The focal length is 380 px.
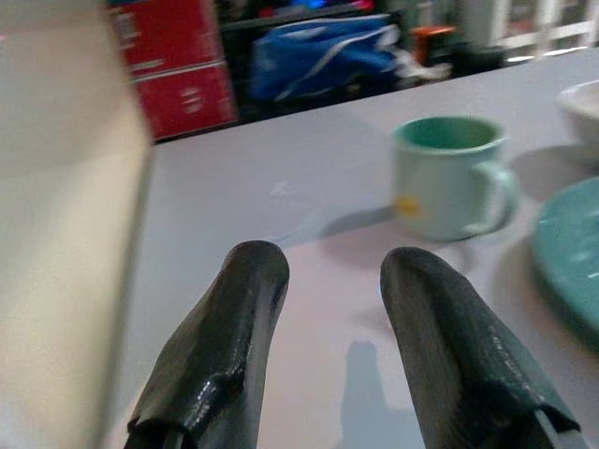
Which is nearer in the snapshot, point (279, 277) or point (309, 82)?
point (279, 277)

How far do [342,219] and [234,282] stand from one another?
0.27m

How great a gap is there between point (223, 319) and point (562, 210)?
0.26 metres

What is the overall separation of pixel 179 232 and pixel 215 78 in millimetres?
386

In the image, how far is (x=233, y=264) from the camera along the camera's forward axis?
0.280 ft

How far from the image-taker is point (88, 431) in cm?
19.1

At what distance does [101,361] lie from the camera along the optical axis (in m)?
0.23

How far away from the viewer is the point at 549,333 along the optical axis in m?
0.21

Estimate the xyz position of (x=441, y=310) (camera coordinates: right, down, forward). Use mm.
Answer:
(25, 15, 69)

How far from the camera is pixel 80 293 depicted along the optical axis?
22.8cm

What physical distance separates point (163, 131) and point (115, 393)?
1.710 ft

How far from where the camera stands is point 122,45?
57.7 centimetres

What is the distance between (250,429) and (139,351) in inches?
7.96

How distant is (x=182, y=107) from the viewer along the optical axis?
647 millimetres

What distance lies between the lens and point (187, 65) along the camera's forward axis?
0.62 metres

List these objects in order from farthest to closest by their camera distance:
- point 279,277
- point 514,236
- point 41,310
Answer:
point 514,236 > point 41,310 > point 279,277

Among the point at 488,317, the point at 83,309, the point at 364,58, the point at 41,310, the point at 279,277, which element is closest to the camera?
the point at 488,317

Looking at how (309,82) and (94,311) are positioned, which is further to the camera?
(309,82)

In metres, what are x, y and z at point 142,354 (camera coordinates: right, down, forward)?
(-0.100, 0.080, 0.238)

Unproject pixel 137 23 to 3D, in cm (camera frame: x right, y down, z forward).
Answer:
(-25.0, -30.5, 57.4)

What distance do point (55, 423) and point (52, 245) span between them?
9.3 cm

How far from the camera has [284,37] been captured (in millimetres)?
727

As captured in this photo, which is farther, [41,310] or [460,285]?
[41,310]
